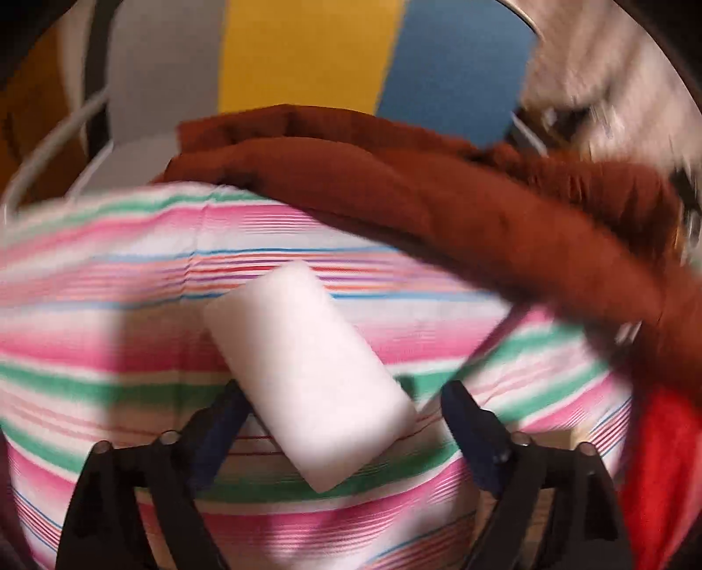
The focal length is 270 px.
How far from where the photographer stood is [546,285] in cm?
13.3

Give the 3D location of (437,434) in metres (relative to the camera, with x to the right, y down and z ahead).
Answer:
(0.046, 0.063, 0.118)

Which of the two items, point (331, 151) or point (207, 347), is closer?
point (207, 347)

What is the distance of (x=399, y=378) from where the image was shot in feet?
0.44

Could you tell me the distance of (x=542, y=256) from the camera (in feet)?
0.40

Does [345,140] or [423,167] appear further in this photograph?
[345,140]

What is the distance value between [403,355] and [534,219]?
4.35 inches

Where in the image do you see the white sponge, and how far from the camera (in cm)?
[307,377], 10.3 cm

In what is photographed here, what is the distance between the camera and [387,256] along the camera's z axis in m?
0.17

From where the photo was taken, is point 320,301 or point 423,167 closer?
point 320,301

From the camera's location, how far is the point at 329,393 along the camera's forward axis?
103 mm

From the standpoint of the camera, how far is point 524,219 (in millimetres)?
122

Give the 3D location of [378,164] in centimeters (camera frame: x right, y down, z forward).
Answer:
(2.0, -8.6, 14.8)

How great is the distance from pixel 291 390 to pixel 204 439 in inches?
1.58

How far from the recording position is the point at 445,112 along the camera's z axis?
1.656 feet

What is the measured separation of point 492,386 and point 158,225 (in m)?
0.24

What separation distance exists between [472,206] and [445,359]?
87 mm

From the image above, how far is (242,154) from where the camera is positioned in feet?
0.55
